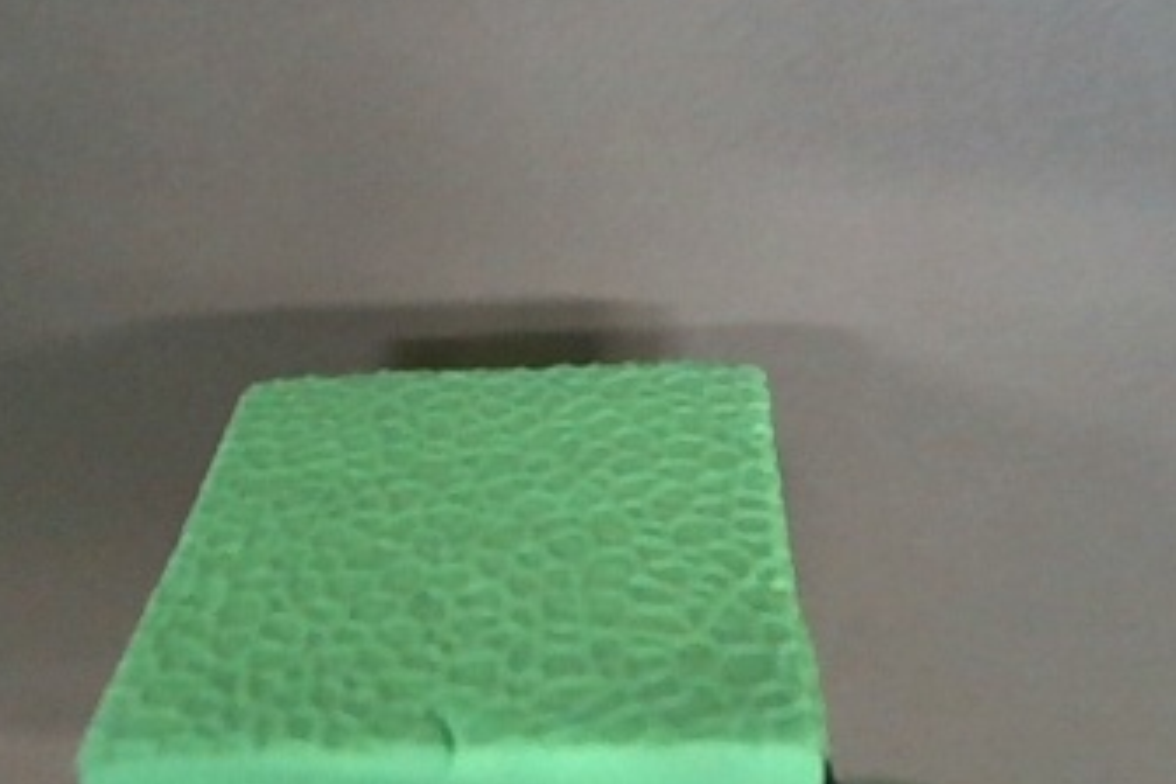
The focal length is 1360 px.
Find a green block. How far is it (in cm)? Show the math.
Location: (477, 610)
Endpoints: (140, 621), (798, 617)
Size in the image = sqrt((798 - 140)^2 + (621 - 617)^2) = 658 px
True size: about 5.6 cm
Depth = focal length * true size / size in the image = 1360 * 5.6 / 658 = 11.6 cm
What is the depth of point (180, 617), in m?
0.116
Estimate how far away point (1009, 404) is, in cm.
18.4
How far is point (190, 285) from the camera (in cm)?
18.1
